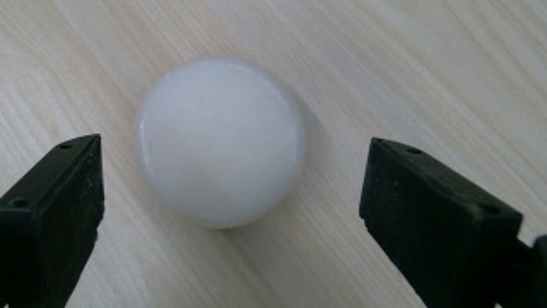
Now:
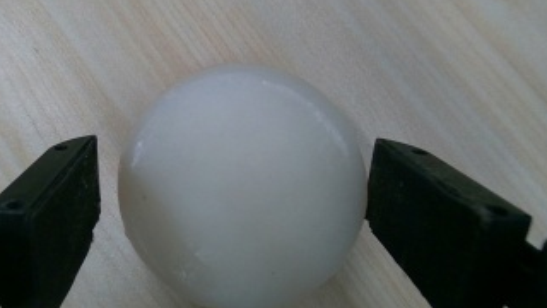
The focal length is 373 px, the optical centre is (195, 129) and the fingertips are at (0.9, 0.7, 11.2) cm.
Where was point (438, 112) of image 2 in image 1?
[367, 93]
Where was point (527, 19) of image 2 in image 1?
[423, 25]
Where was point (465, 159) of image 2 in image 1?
[397, 135]
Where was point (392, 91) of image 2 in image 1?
[331, 79]
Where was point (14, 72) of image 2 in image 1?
[52, 77]
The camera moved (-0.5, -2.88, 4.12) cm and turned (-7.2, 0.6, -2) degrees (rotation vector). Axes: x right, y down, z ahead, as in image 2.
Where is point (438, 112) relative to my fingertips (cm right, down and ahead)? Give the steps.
In image 1: (367, 93)
Lens distortion: small
Corrected for the turn = (367, 93) rotated by (7.2, -0.6, 2) degrees = (368, 51)
Disparity in x = 368 - 438 = -70 px
Pixels from centre = 368 - 195 = 173 px
Depth = (focal length * move right - pixels from centre * move ahead) / disparity = (373 * (-0.5) - 173 * 4.12) / (-70) = (-186.5 - 712.76) / (-70) = -899.26 / (-70) = 12.8 cm
Right of the camera = (x - centre x) * depth / focal length = (438 - 195) * 12.8 / 373 = 8.3 cm
Down from the camera = (y - centre y) * depth / focal length = (112 - 129) * 12.8 / 373 = -0.6 cm
Offset = (right, down, depth) - fingertips = (8.3, -0.6, 12.8) - (0.9, 0.7, 11.2) = (7.4, -1.3, 1.6) cm
If I closed now, would that point be between the fingertips? no
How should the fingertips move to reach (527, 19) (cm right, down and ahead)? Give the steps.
In image 1: (423, 25)
Lens distortion: small
Corrected for the turn = (423, 25) rotated by (7.2, -0.6, 2) degrees = (432, -18)
Disparity in x = 432 - 527 = -95 px
Pixels from centre = 432 - 195 = 237 px
Depth = (focal length * move right - pixels from centre * move ahead) / disparity = (373 * (-0.5) - 237 * 4.12) / (-95) = (-186.5 - 976.44) / (-95) = -1162.94 / (-95) = 12.2 cm
Right of the camera = (x - centre x) * depth / focal length = (527 - 195) * 12.2 / 373 = 10.9 cm
Down from the camera = (y - centre y) * depth / focal length = (19 - 129) * 12.2 / 373 = -3.6 cm
Offset = (right, down, depth) - fingertips = (10.9, -3.6, 12.2) - (0.9, 0.7, 11.2) = (10.0, -4.3, 1.0) cm
If I closed now, would that point be between the fingertips? no
